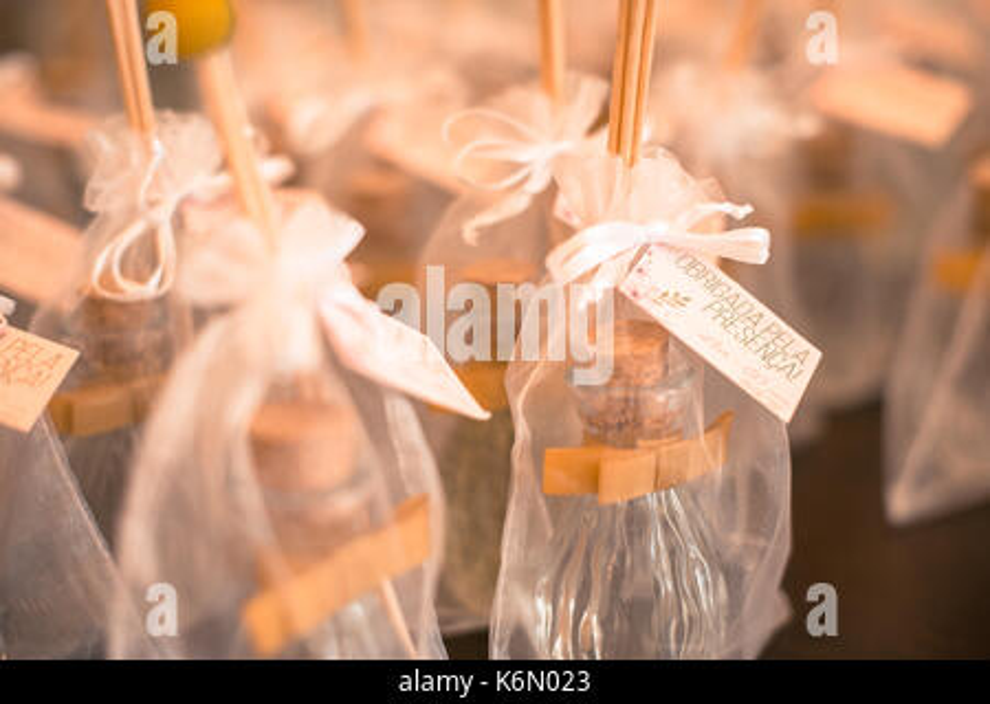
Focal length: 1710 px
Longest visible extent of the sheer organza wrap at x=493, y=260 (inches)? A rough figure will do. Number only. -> 6
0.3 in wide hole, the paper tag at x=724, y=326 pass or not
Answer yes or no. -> no
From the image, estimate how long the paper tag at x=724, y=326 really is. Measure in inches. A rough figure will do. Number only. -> 2
